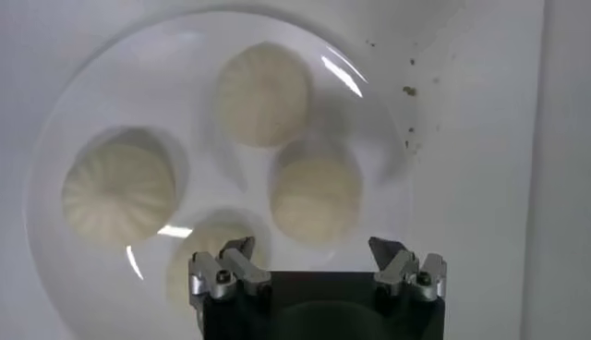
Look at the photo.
width (the pale round bun @ <263, 89>) (m): 0.080
